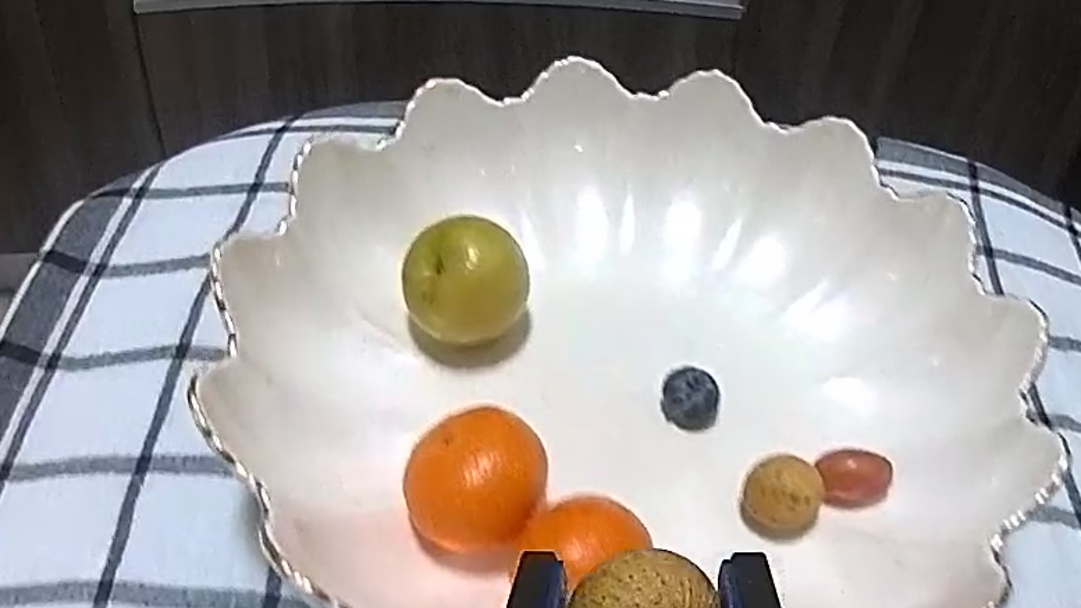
(1) To move the blueberry onto the spot of the green plum by the shortest path, which way does it go in the image, left or right?
Solution: Left
(2) With y measured downward from the top of the image, whose center has the higher y number, the blueberry or the green plum?
Solution: The blueberry
(3) Were the white scalloped bowl seen at column 945, row 306 exchanged with an item placed at the very middle of the picture, in which direction, left or right, would the item be carried?
Solution: Right
(4) A person facing the same way as the camera: which side of the green plum is the blueberry on for them, left or right?
Solution: Right
